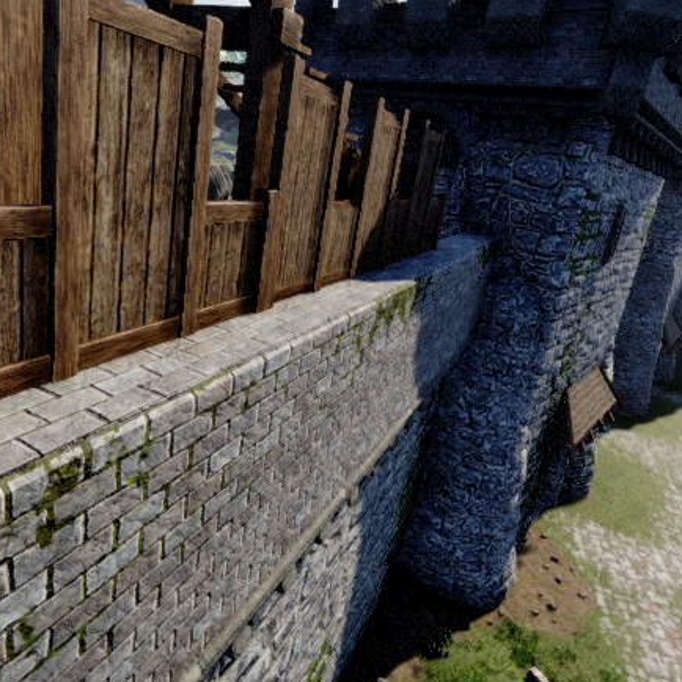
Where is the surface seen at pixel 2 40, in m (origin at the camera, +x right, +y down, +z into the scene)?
(-1.93, -1.72, 2.68)

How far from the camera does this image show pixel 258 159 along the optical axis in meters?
5.07

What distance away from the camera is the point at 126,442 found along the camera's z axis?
2.69 m

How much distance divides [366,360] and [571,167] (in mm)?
9315

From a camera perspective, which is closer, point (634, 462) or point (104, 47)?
point (104, 47)

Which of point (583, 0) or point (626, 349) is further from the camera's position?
point (626, 349)

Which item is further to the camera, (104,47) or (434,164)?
(434,164)

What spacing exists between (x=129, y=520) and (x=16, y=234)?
1651 mm

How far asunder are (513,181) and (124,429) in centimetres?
1275

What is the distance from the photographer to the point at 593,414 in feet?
59.2

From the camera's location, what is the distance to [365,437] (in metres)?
6.86

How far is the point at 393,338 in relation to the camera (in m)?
6.74

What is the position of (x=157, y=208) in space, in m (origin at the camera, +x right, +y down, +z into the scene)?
(-1.20, -0.88, 3.21)

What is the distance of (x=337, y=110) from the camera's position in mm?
4840

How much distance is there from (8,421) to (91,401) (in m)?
0.40

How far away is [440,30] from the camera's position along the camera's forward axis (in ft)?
41.2

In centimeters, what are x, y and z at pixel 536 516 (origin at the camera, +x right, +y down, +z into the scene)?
(748, 655, 2015)

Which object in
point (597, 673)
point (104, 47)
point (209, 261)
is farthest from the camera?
point (597, 673)

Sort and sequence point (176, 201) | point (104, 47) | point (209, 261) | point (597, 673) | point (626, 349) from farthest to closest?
point (626, 349), point (597, 673), point (209, 261), point (176, 201), point (104, 47)

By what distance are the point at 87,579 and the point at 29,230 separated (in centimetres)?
183

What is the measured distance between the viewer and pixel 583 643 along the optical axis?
15.2m

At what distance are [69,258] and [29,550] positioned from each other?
1431mm

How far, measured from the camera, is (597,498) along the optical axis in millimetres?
21922
